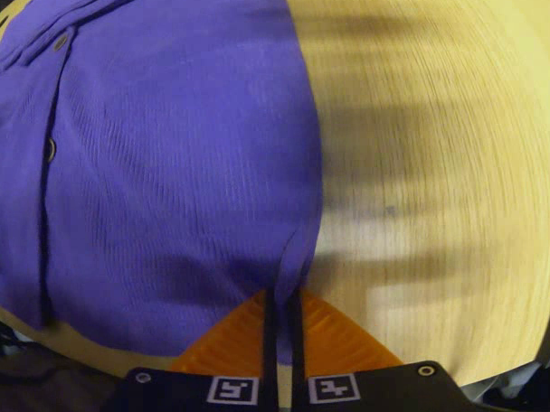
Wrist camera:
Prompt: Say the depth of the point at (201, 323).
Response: 13.5 cm.

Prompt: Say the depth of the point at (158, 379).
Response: 6.6 cm.

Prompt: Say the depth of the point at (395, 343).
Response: 12.6 cm.

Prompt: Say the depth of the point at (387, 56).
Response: 13.4 cm.

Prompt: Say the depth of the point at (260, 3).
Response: 14.1 cm.

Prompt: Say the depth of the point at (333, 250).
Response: 13.4 cm.

